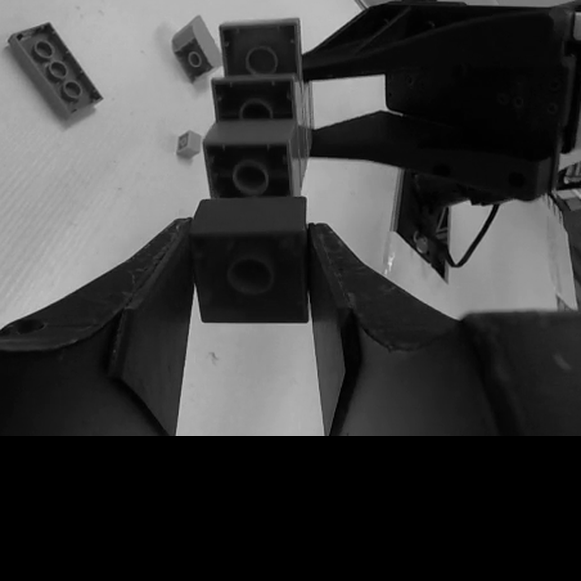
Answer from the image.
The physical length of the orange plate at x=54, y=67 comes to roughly 2.6 inches.
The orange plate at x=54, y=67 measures 1.4 inches across.
